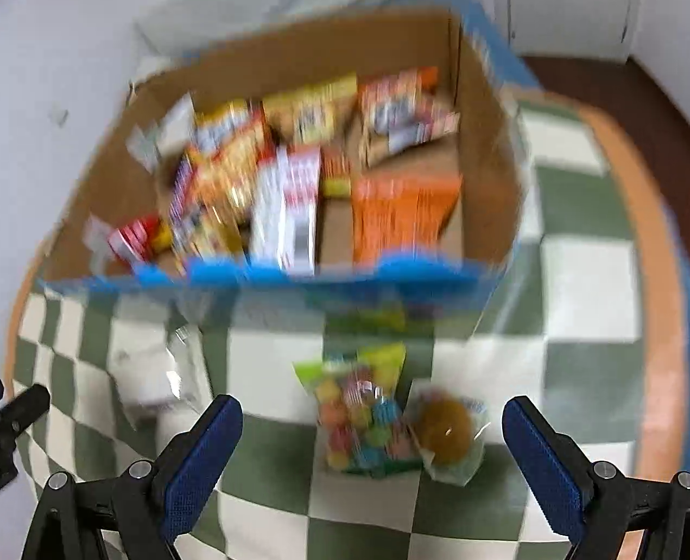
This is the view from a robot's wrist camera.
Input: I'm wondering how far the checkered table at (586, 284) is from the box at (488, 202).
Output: 10.7 cm
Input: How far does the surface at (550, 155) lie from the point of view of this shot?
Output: 24.2 cm
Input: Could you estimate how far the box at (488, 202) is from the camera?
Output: 17.1 cm
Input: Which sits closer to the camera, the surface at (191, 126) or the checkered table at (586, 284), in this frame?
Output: the checkered table at (586, 284)
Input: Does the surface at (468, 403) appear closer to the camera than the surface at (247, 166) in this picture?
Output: yes
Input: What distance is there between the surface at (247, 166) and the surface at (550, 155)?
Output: 26.6 cm
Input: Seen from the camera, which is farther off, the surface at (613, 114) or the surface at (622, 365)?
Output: the surface at (613, 114)
